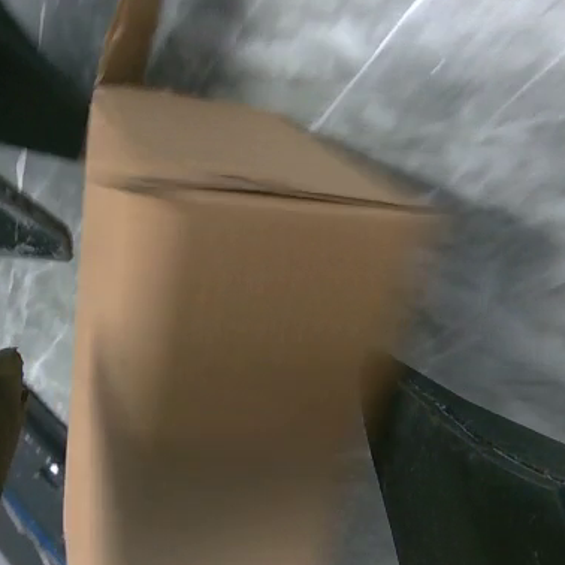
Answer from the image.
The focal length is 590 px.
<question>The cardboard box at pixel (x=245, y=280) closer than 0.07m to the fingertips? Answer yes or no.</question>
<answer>Yes</answer>
